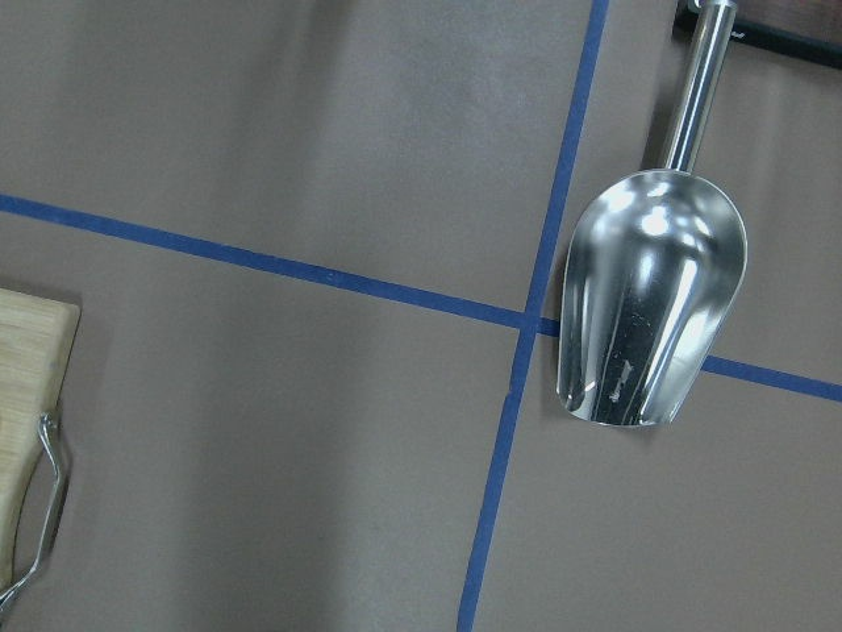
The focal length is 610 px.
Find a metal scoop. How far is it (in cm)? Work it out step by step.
Pixel: (655, 260)
Edge pixels: (610, 187), (745, 253)
Size in the image = √((745 - 610)² + (253 - 187)²) = 150 px
Physical size ≈ 8.0 cm
Distance from the camera = focal length × physical size / size in the image = 610 × 8.0 / 150 = 32.5 cm
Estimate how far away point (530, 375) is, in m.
0.364
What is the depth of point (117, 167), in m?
0.360
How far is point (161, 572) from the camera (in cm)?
35.1
